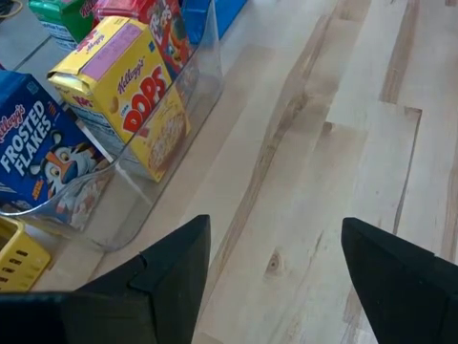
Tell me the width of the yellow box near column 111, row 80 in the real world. Just about 78 mm.
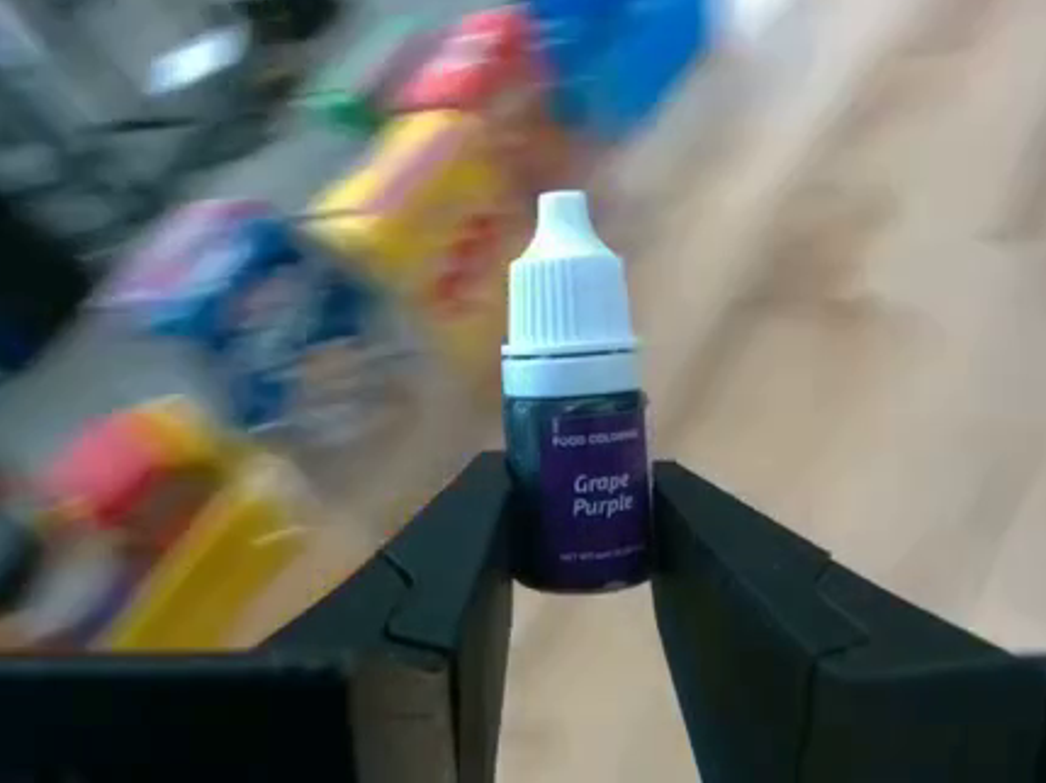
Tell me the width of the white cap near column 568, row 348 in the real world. Just about 15 mm.
